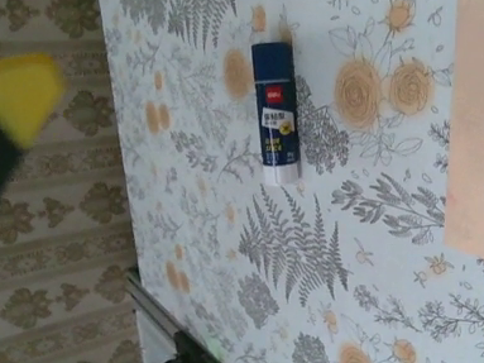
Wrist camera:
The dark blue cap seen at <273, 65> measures 2.6cm across.
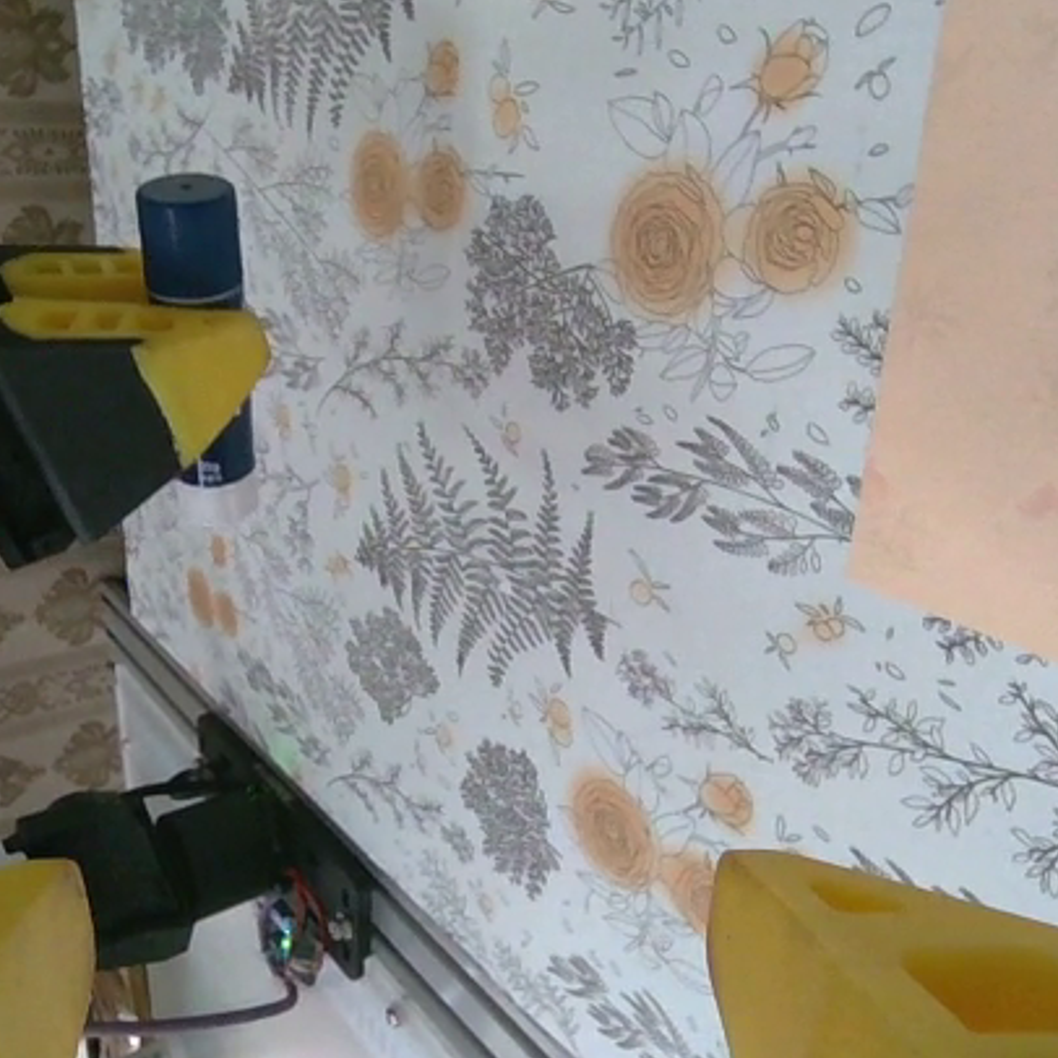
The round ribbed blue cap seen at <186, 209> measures 2.4cm across.
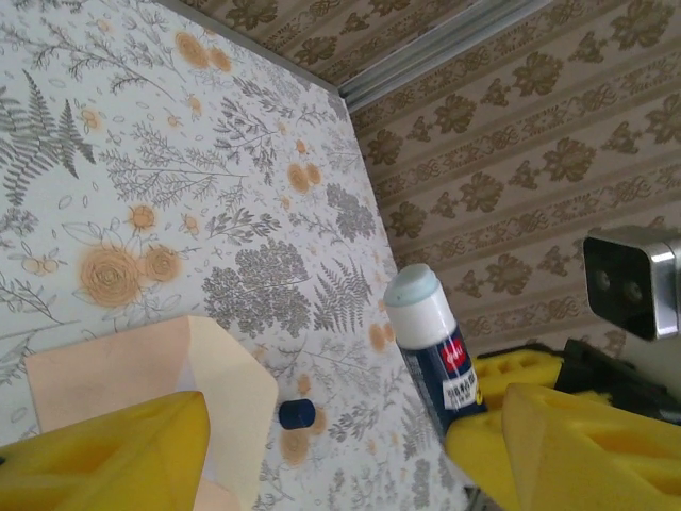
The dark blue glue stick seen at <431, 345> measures 2.4cm across.
